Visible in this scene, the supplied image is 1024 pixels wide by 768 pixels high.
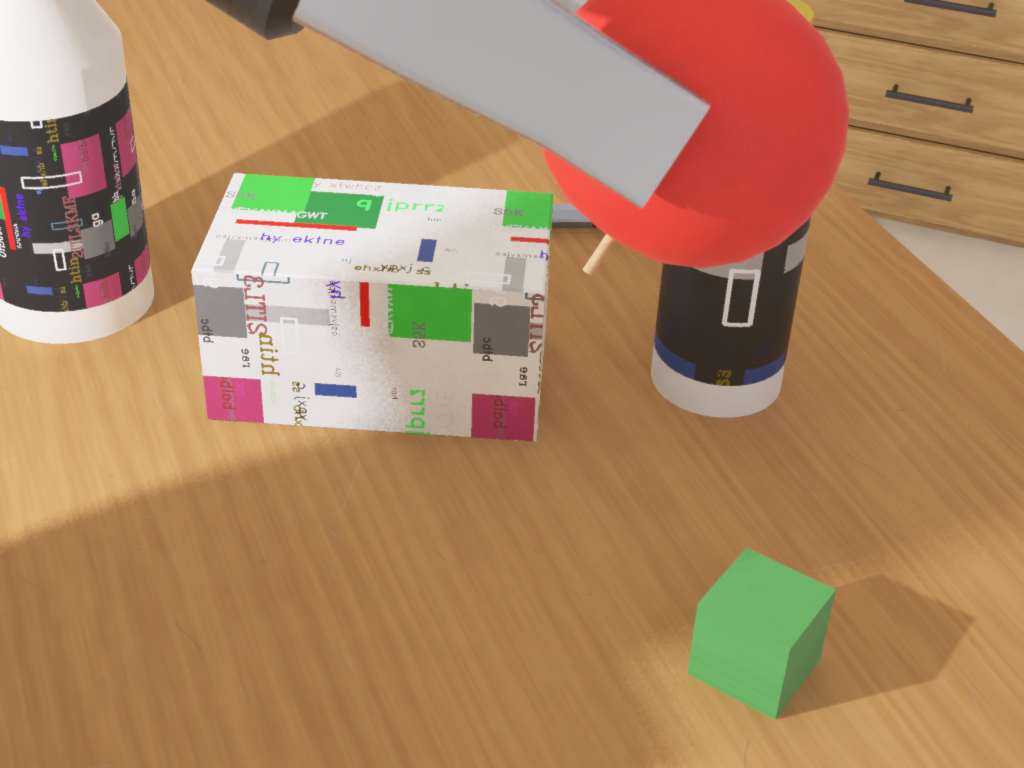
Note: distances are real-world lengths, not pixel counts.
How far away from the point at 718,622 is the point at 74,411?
259 mm

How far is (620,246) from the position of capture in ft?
2.204

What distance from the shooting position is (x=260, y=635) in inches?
18.73

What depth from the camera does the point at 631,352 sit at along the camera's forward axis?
60.7 cm

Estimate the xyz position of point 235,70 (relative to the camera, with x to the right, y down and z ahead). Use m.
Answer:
(-0.147, -0.167, 0.802)

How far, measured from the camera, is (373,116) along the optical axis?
764mm

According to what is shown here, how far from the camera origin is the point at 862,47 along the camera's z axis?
224.2cm

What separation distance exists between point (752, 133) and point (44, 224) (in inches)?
13.86

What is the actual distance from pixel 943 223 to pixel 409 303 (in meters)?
1.972

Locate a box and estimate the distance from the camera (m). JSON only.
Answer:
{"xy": [375, 306], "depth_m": 0.526}

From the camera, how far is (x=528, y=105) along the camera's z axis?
0.907ft

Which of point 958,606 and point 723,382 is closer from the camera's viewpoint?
point 958,606

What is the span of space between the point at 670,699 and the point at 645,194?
22.1cm

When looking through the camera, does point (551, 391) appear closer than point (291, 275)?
No

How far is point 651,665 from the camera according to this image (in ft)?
1.546

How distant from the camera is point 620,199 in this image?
0.302 metres

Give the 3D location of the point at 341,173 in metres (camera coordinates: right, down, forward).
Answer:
(-0.081, -0.100, 0.716)

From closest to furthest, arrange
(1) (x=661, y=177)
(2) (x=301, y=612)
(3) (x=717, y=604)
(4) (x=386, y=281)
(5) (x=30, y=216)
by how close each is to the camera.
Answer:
(1) (x=661, y=177), (3) (x=717, y=604), (2) (x=301, y=612), (4) (x=386, y=281), (5) (x=30, y=216)
